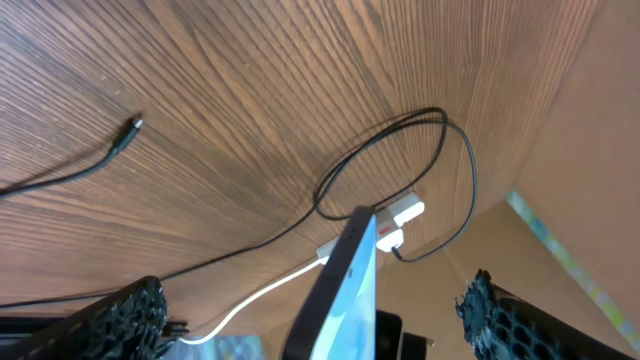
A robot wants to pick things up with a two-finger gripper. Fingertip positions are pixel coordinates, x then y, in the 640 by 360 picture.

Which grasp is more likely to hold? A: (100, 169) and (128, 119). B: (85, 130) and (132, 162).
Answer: B

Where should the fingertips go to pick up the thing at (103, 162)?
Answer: [[77, 145], [117, 165]]

